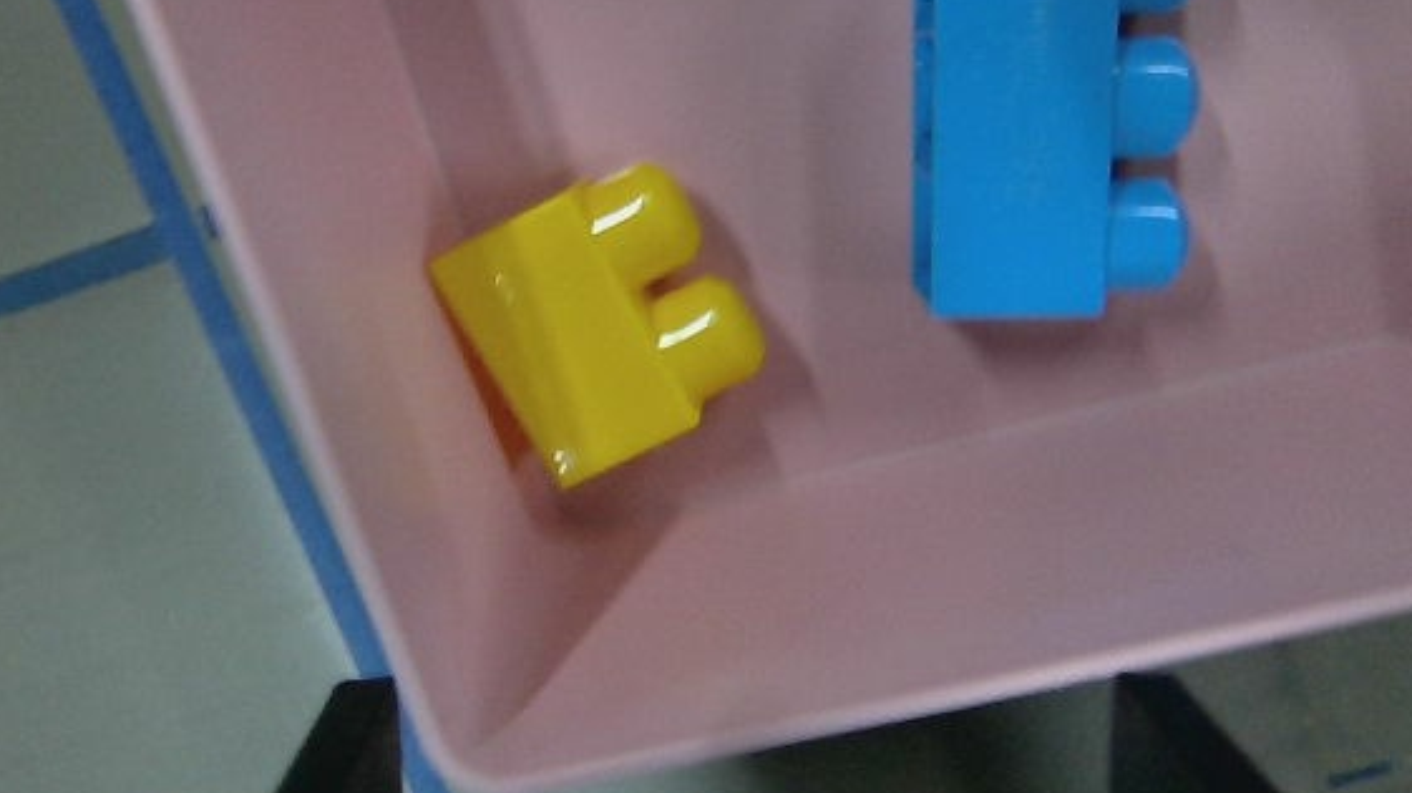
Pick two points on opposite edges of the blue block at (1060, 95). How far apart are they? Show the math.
Real size ≈ 5.9 cm
Edge pixels: (914, 95), (1196, 95)
Size in the image = 1196 - 914 = 282 px
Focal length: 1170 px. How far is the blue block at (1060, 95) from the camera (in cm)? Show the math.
Distance = focal length × real size / size in the image = 1170 × 5.9 / 282 = 24.5 cm
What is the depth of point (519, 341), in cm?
26.6
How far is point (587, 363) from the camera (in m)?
0.267
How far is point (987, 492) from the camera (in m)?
0.275
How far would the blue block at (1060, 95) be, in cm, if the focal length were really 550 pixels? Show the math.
Distance = focal length × real size / size in the image = 550 × 5.9 / 282 = 11.5 cm
